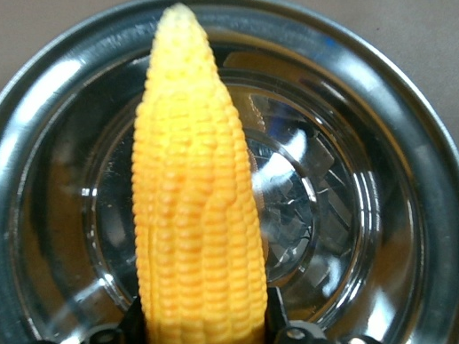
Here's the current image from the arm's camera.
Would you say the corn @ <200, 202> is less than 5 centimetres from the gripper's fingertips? no
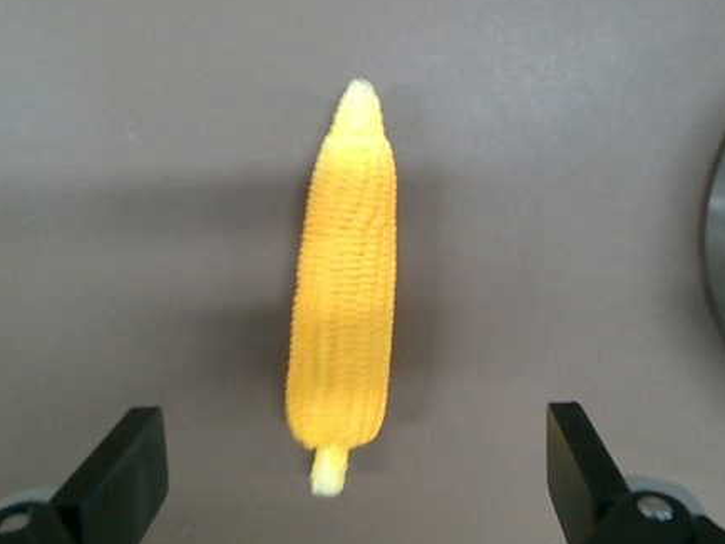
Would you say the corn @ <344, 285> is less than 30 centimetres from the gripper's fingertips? yes
